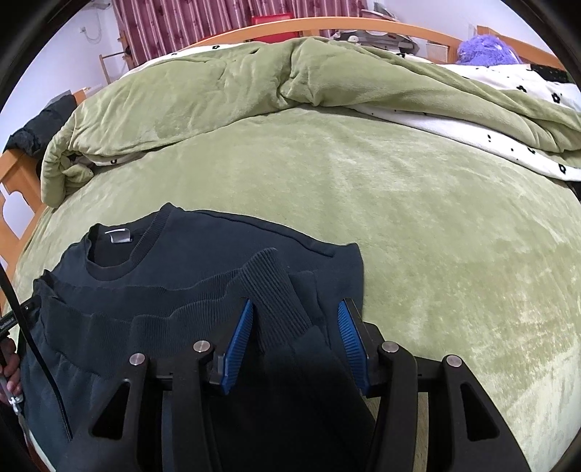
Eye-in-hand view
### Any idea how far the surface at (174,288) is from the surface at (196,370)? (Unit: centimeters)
Approximately 12.6 centimeters.

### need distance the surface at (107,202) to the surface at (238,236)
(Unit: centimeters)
Approximately 36.1 centimeters.

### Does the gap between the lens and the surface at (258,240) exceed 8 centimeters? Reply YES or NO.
YES.

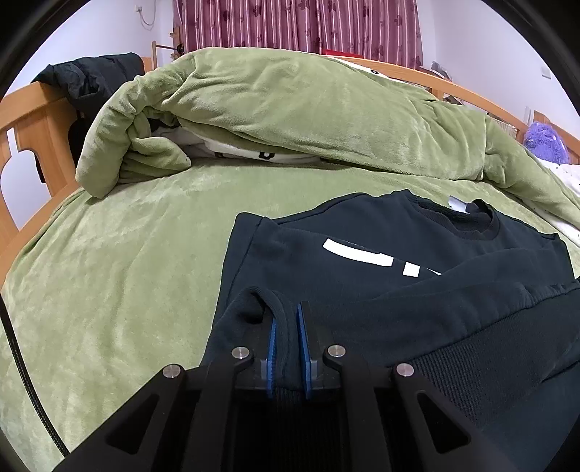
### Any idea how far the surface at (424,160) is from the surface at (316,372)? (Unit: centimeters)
Approximately 42.2 centimeters.

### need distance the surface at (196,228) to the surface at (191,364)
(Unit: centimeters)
Approximately 15.5 centimeters.

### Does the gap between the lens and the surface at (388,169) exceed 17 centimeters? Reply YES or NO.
YES.

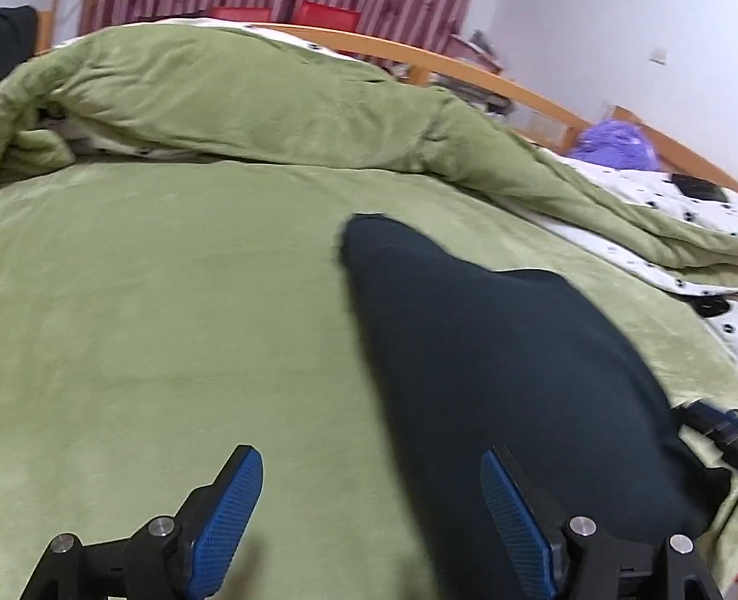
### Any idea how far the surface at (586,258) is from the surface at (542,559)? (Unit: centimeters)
Approximately 65.0 centimeters.

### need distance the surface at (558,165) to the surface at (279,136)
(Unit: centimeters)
Approximately 56.2 centimeters.

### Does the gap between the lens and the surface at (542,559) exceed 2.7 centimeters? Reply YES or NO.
YES.

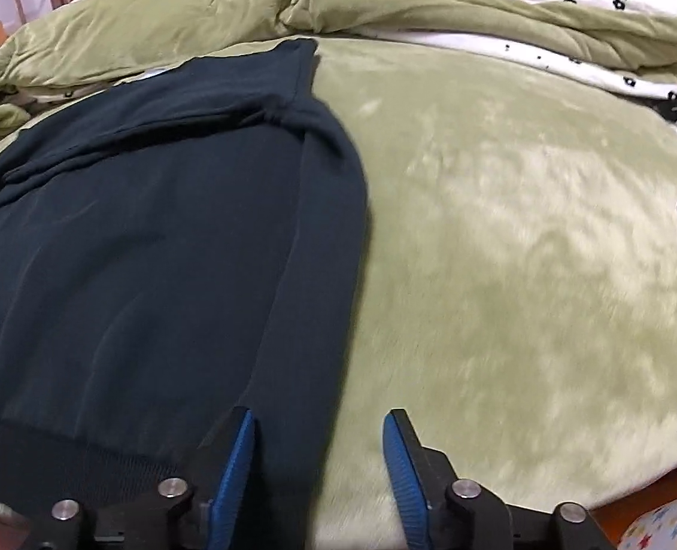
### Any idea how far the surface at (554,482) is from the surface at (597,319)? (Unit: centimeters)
Approximately 8.6 centimeters.

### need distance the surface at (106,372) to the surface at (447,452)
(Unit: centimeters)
Approximately 14.9 centimeters.

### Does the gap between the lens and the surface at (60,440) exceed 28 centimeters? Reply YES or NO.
NO.

